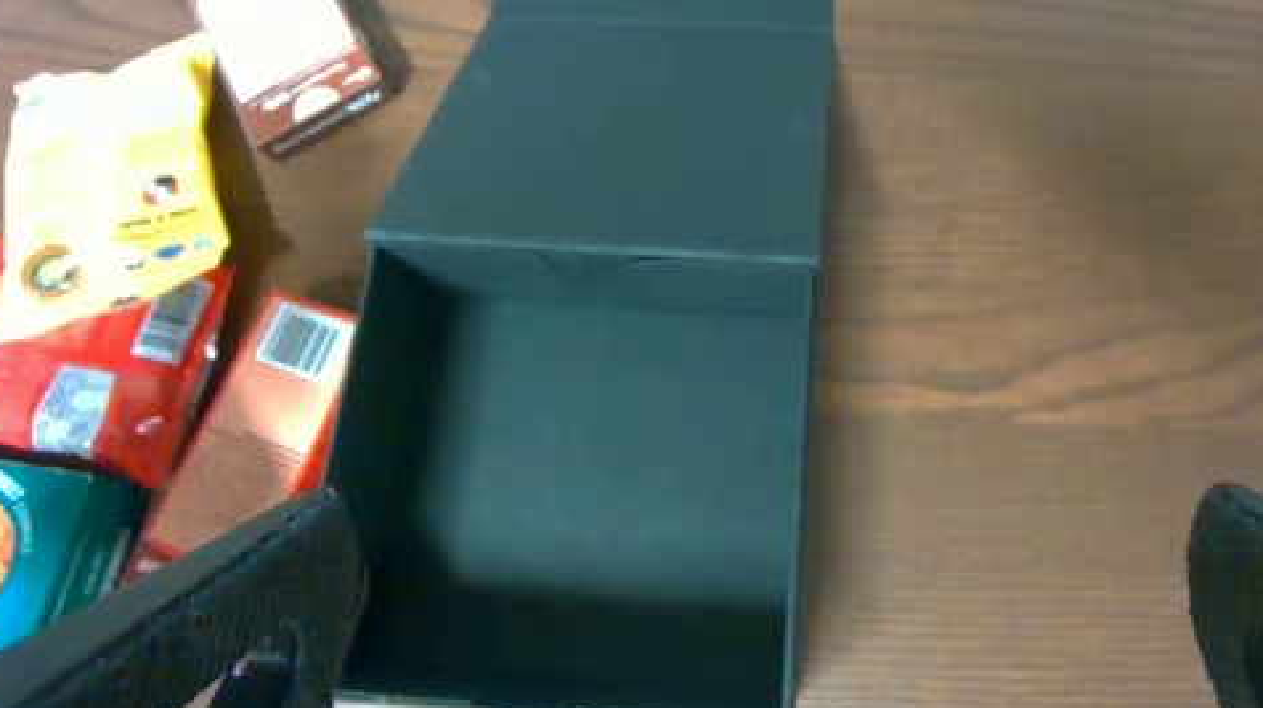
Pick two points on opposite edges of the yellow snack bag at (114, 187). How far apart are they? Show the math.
Physical size ≈ 10.9 cm
Edge pixels: (6, 196), (212, 180)
Apparent size = √((212 − 6)² + (196 − 180)²) = 207 px
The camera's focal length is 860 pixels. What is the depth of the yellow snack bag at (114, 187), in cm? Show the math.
Depth = focal length × physical size / apparent size = 860 × 10.9 / 207 = 45.3 cm
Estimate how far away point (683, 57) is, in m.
0.47
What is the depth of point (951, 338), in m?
0.43
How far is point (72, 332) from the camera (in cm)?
41.8
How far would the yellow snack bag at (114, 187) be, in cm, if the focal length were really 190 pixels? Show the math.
Depth = focal length × physical size / apparent size = 190 × 10.9 / 207 = 10.0 cm
